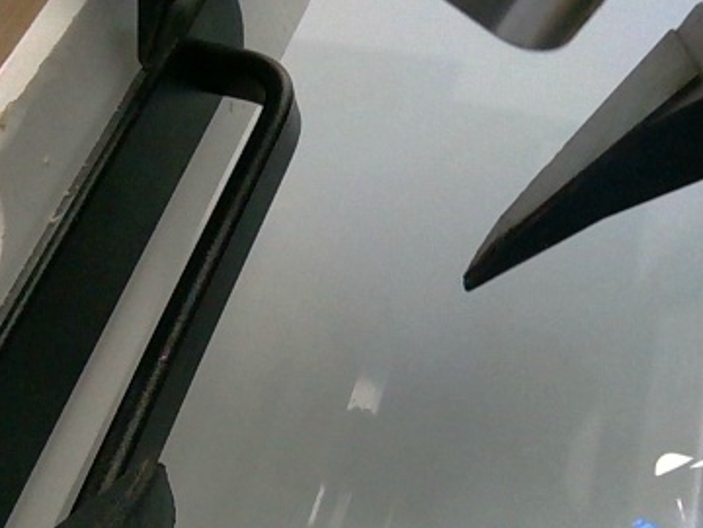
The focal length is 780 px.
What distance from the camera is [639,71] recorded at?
160 mm

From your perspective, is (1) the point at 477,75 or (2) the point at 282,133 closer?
(2) the point at 282,133

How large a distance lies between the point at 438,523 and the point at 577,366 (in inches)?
3.48

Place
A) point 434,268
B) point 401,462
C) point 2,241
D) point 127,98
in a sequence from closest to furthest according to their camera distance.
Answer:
point 2,241, point 127,98, point 401,462, point 434,268

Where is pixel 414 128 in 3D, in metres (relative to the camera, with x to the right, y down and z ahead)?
(0.033, -0.069, 0.407)

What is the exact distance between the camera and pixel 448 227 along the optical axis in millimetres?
371

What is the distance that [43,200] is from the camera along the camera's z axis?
6.39 inches

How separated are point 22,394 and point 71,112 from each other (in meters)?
0.06

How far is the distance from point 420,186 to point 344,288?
0.07 m

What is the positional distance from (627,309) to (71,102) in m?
0.25

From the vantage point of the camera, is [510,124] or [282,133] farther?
[510,124]

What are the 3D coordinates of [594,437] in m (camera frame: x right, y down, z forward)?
(0.098, 0.069, 0.304)

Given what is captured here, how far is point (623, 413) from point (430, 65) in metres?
0.22

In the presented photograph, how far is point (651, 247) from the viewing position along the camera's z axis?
1.141 ft

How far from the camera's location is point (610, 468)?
296mm

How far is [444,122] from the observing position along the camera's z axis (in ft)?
1.33

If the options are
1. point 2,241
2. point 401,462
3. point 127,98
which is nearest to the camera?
point 2,241

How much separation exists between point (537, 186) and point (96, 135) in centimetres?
9.6

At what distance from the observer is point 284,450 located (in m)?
0.32

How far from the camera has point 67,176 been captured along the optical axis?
0.552 feet

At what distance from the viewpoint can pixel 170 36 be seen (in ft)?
0.61

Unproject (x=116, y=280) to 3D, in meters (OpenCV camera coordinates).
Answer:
(-0.053, 0.004, 0.181)

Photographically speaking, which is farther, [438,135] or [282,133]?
[438,135]
